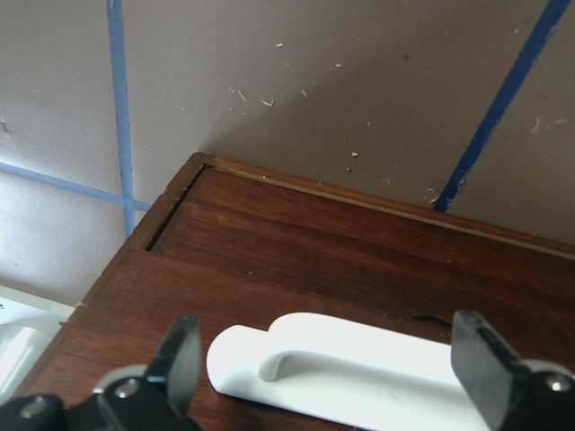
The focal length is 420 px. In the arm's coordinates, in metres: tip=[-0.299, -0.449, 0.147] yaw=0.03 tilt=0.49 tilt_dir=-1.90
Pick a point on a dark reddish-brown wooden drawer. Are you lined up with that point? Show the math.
Dark reddish-brown wooden drawer: pixel (360, 261)
Going straight down, the gripper lands at: (325, 316)
Gap right in the image ≈ 0.010 m
Gap up in the image ≈ -0.048 m, ignoring height (the point only appears above the landing spot because of the viewpoint)
Image right, in the arm's axes = (cos(yaw), sin(yaw)) = (cos(0.03), sin(0.03)) = (1.000, 0.030)
Image up, in the arm's axes = (-sin(yaw), cos(yaw)) = (-0.030, 1.000)
Move = gap right · image right + gap up · image up = 0.010 · (1.000, 0.030) + (-0.048) · (-0.030, 1.000) = (0.011, -0.048) m
Target = tip + move = (-0.299, -0.449) + (0.011, -0.048) = (-0.288, -0.497) m
Distance to move = √(0.011² + (-0.048)²) = 0.049 m
Lined up (within 0.02 m)? 0.049 ≥ 0.02, so no
